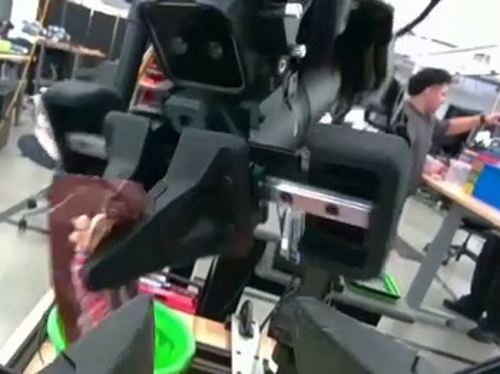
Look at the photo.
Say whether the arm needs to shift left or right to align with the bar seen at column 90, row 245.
left
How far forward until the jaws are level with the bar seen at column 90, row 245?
around 6.4 cm
